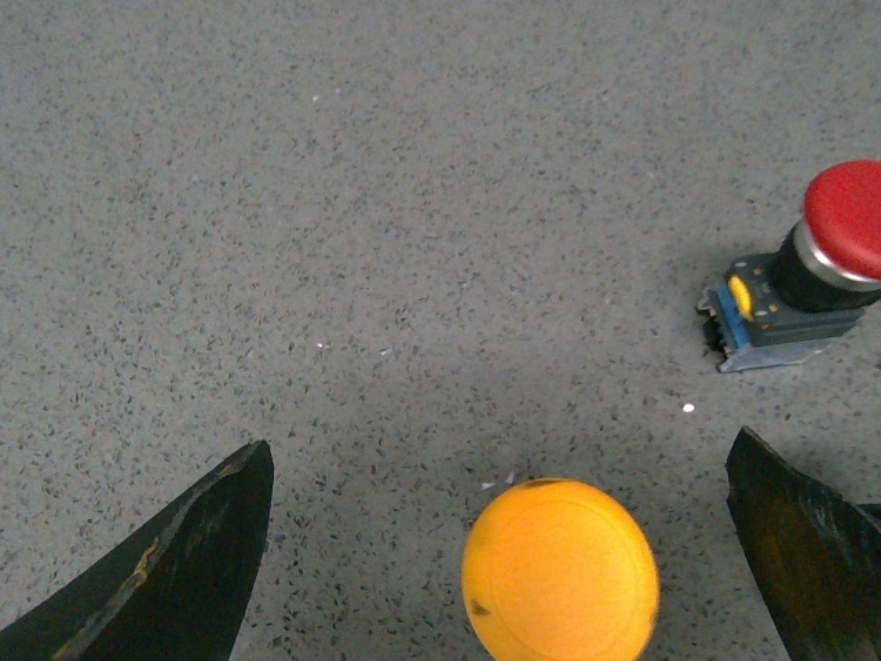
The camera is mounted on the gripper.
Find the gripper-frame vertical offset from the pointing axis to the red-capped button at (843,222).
up by 2.5 cm

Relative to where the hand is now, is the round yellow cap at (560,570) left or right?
right

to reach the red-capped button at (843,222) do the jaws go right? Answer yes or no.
yes

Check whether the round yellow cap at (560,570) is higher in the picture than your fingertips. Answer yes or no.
no

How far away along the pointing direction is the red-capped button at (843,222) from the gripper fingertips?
5.9 cm

